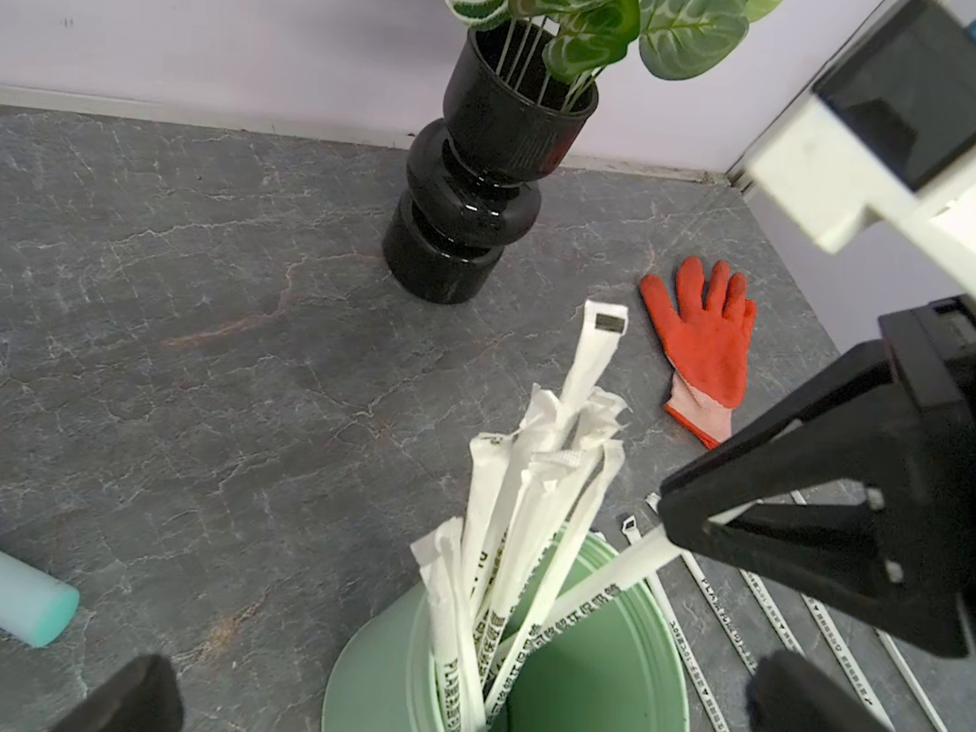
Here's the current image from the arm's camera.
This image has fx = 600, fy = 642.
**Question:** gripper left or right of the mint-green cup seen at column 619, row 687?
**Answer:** left

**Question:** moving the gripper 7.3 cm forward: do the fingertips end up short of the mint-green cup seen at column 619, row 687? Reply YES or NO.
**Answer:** YES

